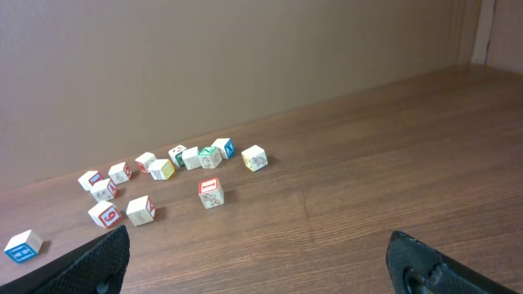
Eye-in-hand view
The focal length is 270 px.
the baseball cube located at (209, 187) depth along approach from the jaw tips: 25.9 centimetres.
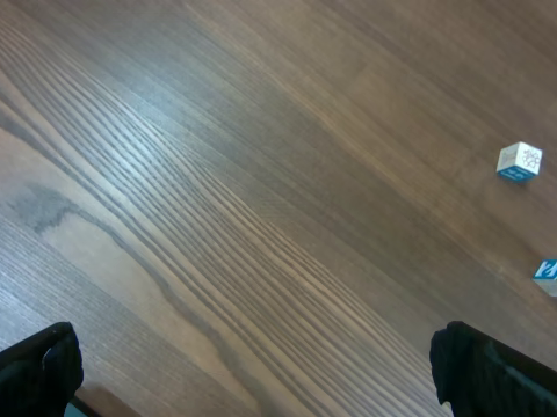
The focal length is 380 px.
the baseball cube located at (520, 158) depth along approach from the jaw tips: 32.9 centimetres.
